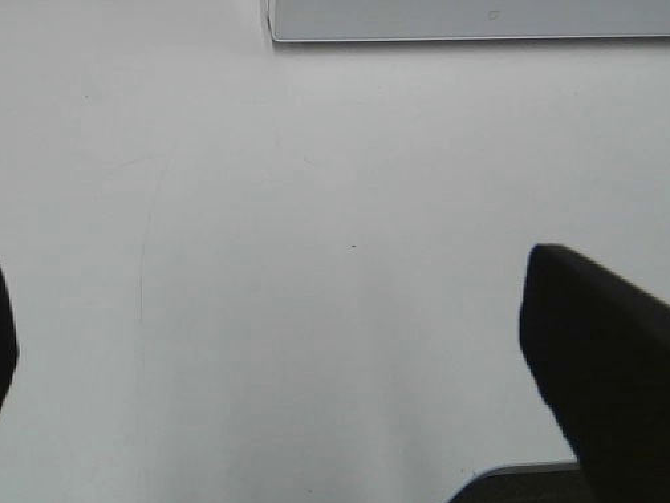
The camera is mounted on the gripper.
Depth-wise, along the approach, the thin dark strip seen at (511, 491) lies in front of the fingers by 140 mm.
The planar move that aligns the end effector with the thin dark strip seen at (511, 491) is 119 mm to the right and 191 mm down.
